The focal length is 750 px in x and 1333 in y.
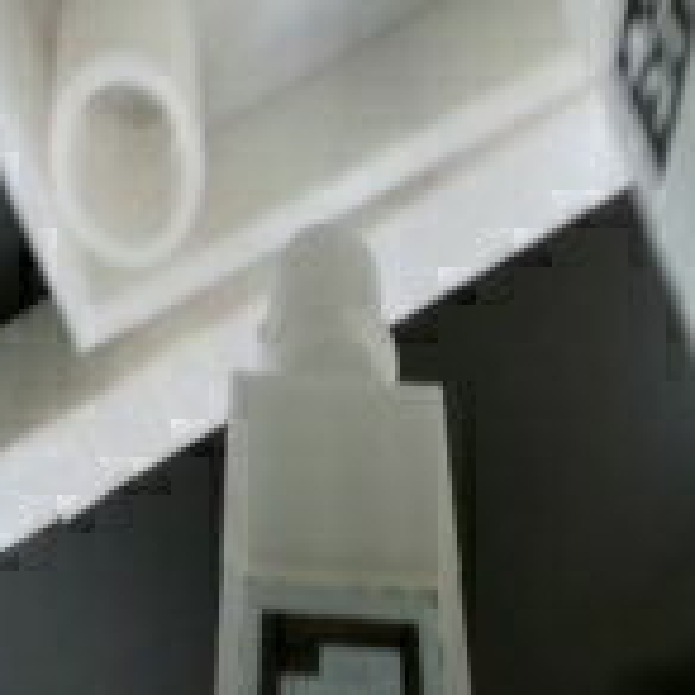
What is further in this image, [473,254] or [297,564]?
[473,254]

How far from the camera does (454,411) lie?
264 mm

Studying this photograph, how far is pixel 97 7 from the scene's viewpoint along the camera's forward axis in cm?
16.1

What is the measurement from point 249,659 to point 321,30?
132 millimetres

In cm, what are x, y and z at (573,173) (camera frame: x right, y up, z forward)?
(5.4, 2.3, 18.8)

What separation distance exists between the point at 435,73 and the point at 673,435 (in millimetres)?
158

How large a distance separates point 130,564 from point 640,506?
19.9 centimetres

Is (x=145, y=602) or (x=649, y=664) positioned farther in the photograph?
(x=649, y=664)

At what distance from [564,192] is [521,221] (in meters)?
0.011

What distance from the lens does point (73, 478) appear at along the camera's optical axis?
202mm

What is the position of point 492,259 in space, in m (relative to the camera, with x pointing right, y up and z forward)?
(0.037, 0.012, 0.195)

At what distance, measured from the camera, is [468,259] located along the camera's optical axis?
0.193 meters

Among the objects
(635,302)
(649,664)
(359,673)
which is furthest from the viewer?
(649,664)

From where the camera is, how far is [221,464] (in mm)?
255

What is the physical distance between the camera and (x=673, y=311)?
0.863 feet

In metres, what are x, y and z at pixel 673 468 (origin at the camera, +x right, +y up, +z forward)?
(0.125, -0.027, 0.301)

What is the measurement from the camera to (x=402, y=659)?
3.09 inches

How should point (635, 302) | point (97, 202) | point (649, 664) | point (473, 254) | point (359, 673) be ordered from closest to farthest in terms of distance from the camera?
point (359, 673) < point (97, 202) < point (473, 254) < point (635, 302) < point (649, 664)

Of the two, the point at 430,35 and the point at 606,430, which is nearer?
the point at 430,35

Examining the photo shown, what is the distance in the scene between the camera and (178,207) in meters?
0.172

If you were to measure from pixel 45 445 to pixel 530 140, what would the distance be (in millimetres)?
131

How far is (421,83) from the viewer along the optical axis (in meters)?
0.184

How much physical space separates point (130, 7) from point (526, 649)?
0.247 meters
